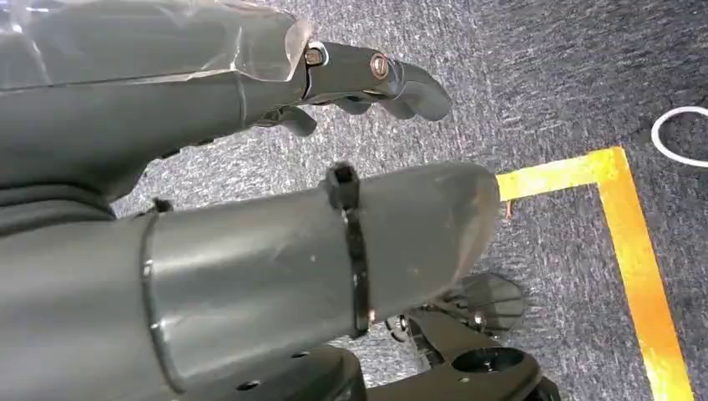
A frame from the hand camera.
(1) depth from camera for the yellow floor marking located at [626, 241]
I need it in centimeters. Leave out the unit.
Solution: 52.0
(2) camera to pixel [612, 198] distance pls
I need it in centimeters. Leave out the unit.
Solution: 52.8
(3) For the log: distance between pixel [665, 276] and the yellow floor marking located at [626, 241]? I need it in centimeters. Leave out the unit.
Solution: 6.6
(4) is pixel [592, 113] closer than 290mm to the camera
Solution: No.
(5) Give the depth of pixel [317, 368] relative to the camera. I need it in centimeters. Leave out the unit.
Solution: 14.8
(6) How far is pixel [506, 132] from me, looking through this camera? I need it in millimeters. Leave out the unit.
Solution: 591
